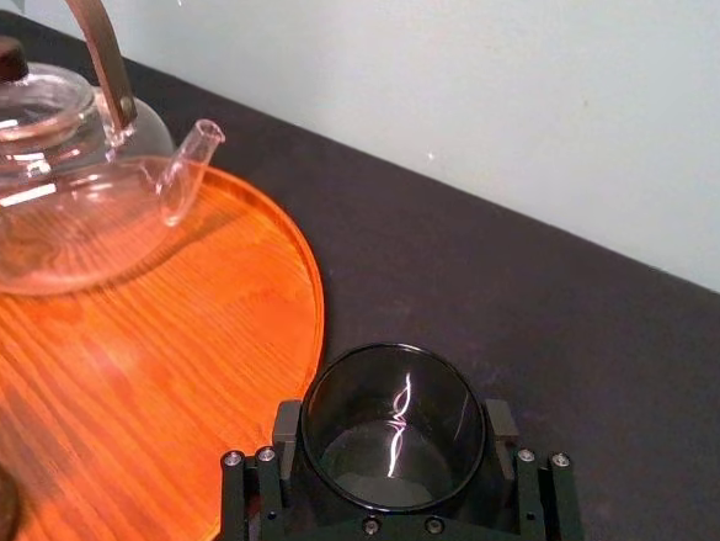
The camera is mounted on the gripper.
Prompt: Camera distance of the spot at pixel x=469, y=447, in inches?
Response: 6.9 inches

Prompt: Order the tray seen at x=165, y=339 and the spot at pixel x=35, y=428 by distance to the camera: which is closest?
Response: the spot at pixel x=35, y=428

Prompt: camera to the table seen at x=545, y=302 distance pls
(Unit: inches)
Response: 11.6 inches

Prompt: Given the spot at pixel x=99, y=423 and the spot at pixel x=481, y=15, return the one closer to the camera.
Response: the spot at pixel x=99, y=423

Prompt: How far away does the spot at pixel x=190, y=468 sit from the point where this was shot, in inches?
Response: 8.3 inches

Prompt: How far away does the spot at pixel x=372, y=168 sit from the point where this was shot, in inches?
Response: 16.0 inches

